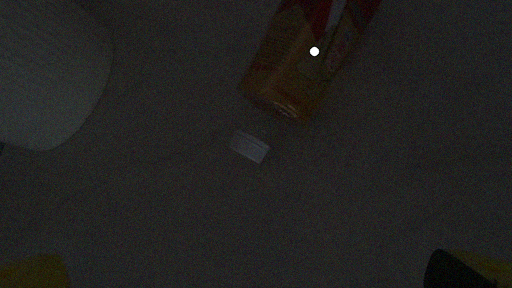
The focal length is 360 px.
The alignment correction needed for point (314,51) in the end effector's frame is 5.3cm right and 0.9cm up.
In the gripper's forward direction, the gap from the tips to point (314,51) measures 20.2cm.
